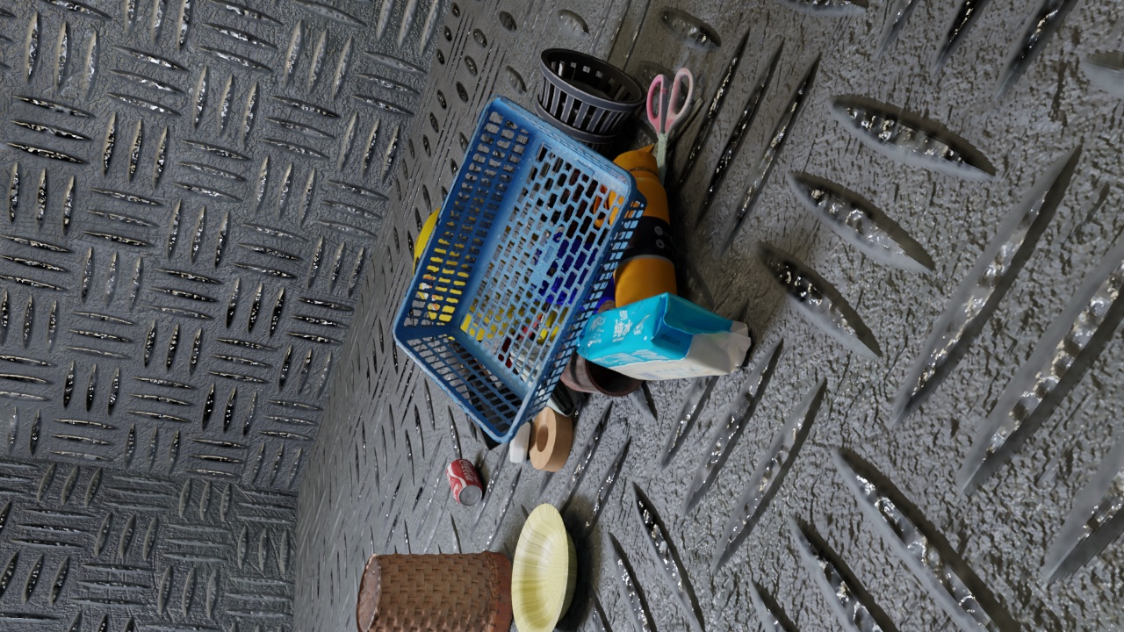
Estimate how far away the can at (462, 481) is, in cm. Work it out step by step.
Edges: (457, 459), (472, 505)
Actual span across the line of sight ≈ 9.0 cm
Span in the image = √((472 - 457)² + (505 - 459)²) = 48 px
Focal length ≈ 810 px
Depth = focal length · actual span / span in the image = 810 · 9.0 / 48 = 151.9 cm
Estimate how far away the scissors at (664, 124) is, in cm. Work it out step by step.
Edges: (691, 72), (656, 167)
Actual span across the line of sight ≈ 13.3 cm
Span in the image = √((691 - 656)² + (167 - 72)²) = 101 px
Depth = focal length · actual span / span in the image = 810 · 13.3 / 101 = 106.7 cm
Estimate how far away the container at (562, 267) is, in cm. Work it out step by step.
Edges: (533, 267), (615, 267)
Actual span across the line of sight ≈ 11.4 cm
Span in the image = 615 - 533 = 82 px
Depth = focal length · actual span / span in the image = 810 · 11.4 / 82 = 112.6 cm
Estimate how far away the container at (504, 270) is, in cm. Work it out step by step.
Edges: (574, 139), (447, 393)
Actual span across the line of sight ≈ 35.7 cm
Span in the image = √((574 - 447)² + (393 - 139)²) = 284 px
Depth = focal length · actual span / span in the image = 810 · 35.7 / 284 = 101.8 cm
